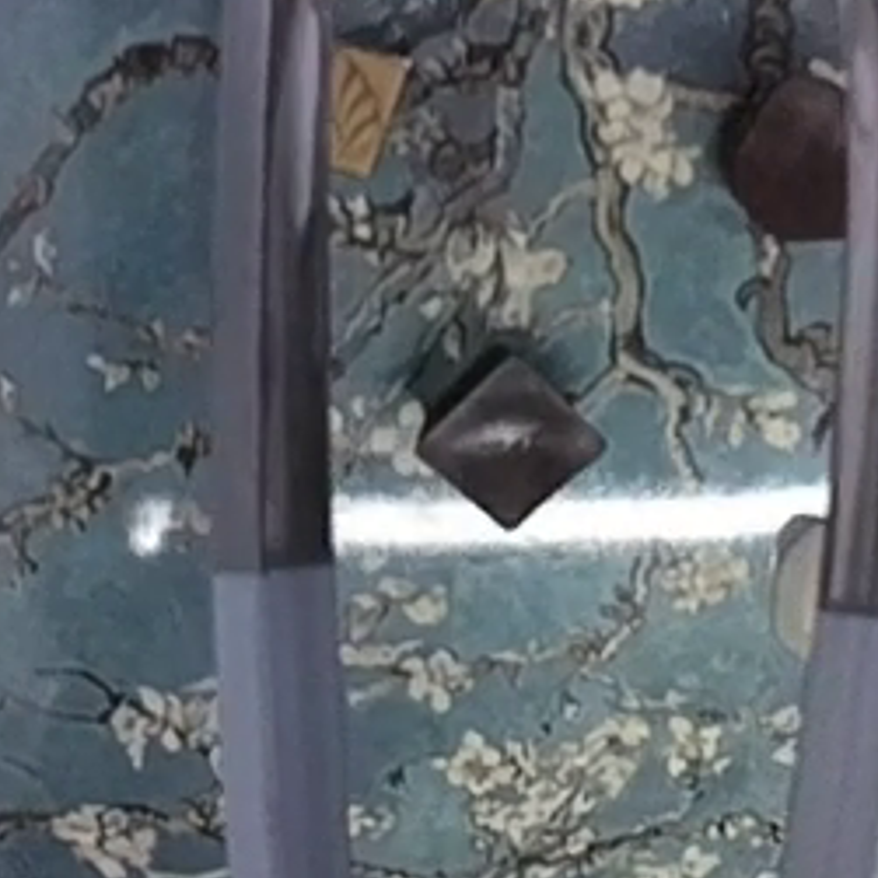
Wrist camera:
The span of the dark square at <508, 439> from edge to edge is 2.7 centimetres.
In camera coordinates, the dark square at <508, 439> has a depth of 22.3 centimetres.
